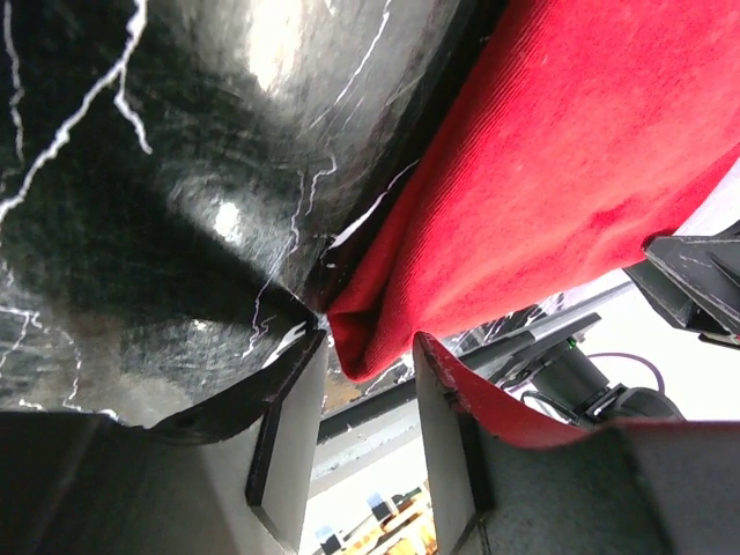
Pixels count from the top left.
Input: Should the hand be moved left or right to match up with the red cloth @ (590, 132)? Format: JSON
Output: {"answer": "right"}
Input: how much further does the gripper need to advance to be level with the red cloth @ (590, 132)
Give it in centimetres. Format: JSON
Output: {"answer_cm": 3.1}
